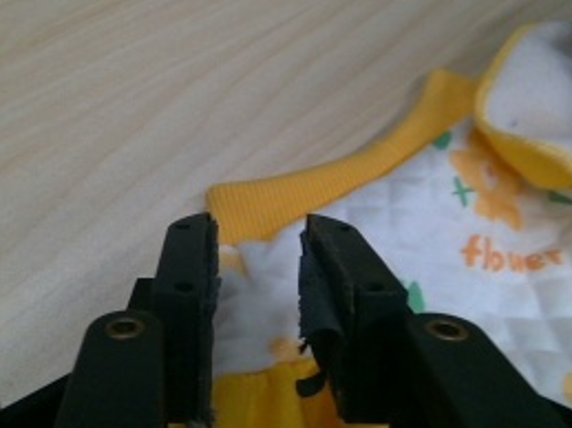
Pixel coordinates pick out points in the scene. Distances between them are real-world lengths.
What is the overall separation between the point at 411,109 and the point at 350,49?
35 millimetres

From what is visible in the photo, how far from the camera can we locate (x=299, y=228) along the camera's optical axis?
0.397 ft

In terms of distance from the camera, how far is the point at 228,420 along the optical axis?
97 mm

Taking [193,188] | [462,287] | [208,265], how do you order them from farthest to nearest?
[193,188]
[462,287]
[208,265]

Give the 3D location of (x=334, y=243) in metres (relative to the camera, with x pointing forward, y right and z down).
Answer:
(0.090, 0.009, 0.006)

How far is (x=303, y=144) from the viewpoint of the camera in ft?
0.549

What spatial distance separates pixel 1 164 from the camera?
0.138 metres

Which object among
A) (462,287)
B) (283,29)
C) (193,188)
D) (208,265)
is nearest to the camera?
(208,265)

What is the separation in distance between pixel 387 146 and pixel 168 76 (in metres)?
0.079

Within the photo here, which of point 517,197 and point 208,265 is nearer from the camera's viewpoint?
point 208,265

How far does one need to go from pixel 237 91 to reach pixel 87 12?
2.56 inches

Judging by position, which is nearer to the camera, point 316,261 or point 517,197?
point 316,261

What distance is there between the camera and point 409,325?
2.84 inches

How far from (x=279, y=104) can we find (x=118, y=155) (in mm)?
59

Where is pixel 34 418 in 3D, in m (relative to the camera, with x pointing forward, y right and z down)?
(0.059, -0.034, 0.027)

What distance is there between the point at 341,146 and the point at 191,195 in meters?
0.056

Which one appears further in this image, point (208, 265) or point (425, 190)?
point (425, 190)

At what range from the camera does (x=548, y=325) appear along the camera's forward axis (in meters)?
0.122

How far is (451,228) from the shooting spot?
0.430 ft

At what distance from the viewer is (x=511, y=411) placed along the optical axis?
5.7 centimetres

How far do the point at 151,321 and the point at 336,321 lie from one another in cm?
3.0

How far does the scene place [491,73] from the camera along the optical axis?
5.85 inches

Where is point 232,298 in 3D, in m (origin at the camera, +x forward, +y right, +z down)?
(0.105, -0.012, 0.019)
